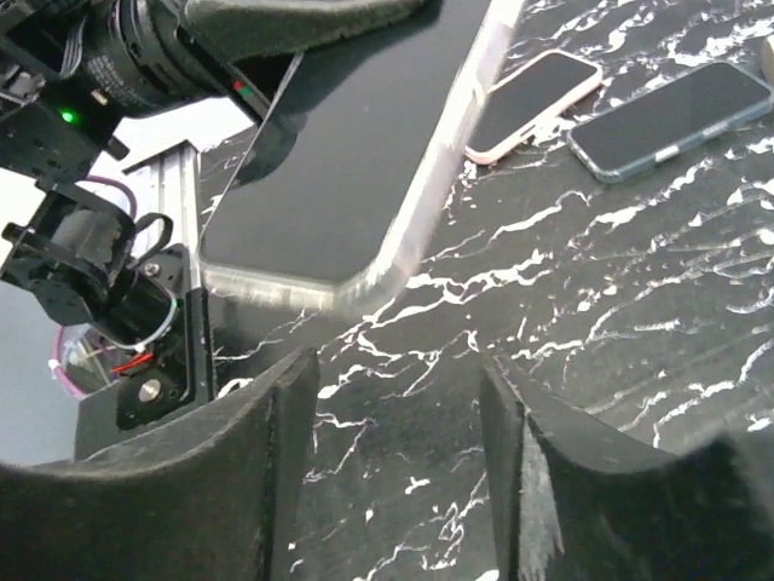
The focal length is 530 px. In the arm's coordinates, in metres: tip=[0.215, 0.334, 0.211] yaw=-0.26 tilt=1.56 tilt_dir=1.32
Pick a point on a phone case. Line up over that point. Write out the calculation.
Phone case: pixel (758, 109)
Going straight down, the gripper lands at: (395, 357)
Offset right in the picture: about 0.229 m
Offset up in the picture: about 0.282 m
Picture right, in the arm's axes = (cos(yaw), sin(yaw)) = (cos(-0.26), sin(-0.26)) = (0.966, -0.257)
Picture up, in the arm's axes = (-sin(yaw), cos(yaw)) = (0.257, 0.966)
Move = offset right * picture right + offset up * picture up = 0.229 * (0.966, -0.257) + 0.282 * (0.257, 0.966) = (0.294, 0.214) m
New position = tip + move = (0.215, 0.334) + (0.294, 0.214) = (0.509, 0.548) m
Distance to move = sqrt(0.294^2 + 0.214^2) = 0.364 m
Lined up before the move (within 0.02 m)? 0.364 >= 0.02, so no
